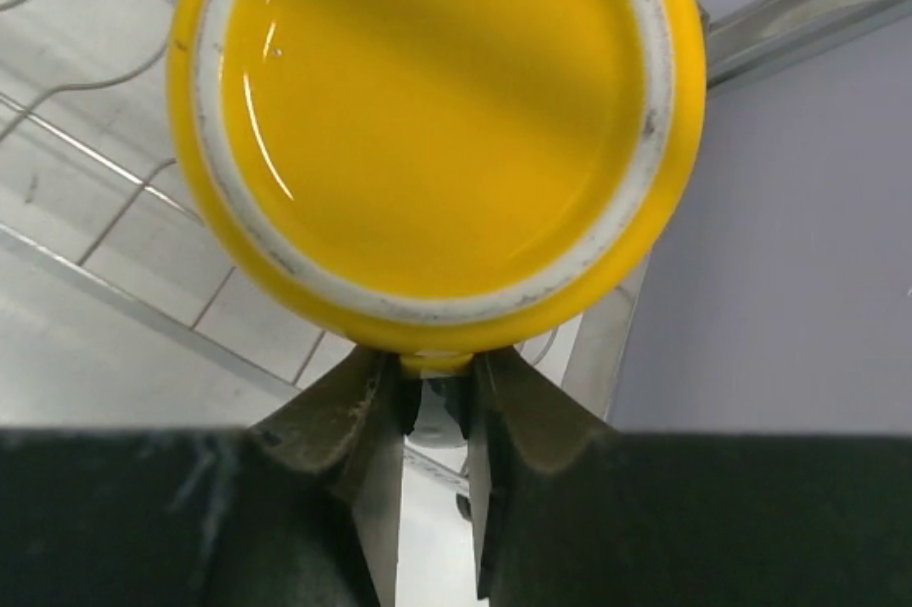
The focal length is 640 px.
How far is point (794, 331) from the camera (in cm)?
33.0
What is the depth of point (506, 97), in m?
0.09
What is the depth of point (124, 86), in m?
0.25
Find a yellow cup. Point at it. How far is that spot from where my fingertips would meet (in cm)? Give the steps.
Where the fingertips would meet: pixel (437, 320), depth ≈ 14.9 cm
Yellow cup: pixel (435, 63), depth ≈ 9.3 cm
Ahead = object depth − fingertip depth = 9.3 − 14.9 = -5.6 cm
Right of the fingertips ≈ 0.0 cm
Down from the fingertips ≈ -4.4 cm
Total distance = √(ahead² + right² + down²) = √((-5.6)² + 0.0² + (-4.4)²) = 7.1 cm
